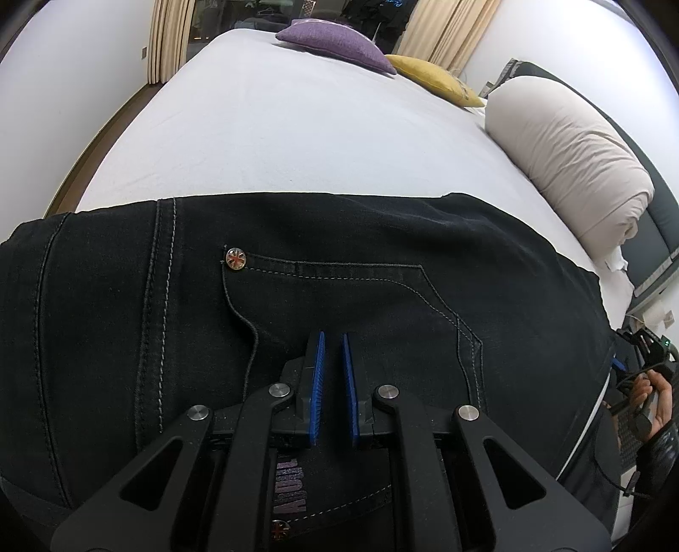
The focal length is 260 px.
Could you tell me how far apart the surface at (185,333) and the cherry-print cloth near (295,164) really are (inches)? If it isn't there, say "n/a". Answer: n/a
Say how far the black pants near (382,276) is from the surface at (413,130). (Unit: inches)
If it isn't there, say "n/a". Answer: roughly 12.8 inches
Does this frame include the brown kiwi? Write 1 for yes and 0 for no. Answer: 0
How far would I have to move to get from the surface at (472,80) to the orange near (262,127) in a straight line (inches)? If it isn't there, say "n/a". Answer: n/a
